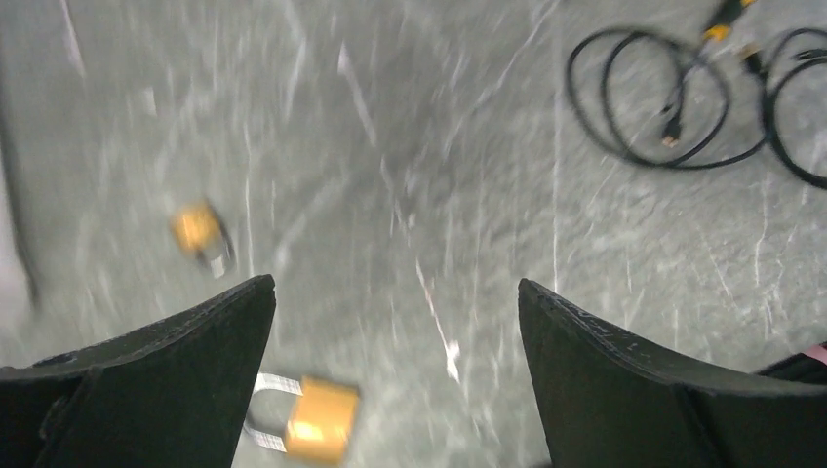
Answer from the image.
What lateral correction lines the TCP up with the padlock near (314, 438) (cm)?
left by 7.6 cm
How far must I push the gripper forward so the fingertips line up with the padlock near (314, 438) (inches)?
roughly 0.4 in
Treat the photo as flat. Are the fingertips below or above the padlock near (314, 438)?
above
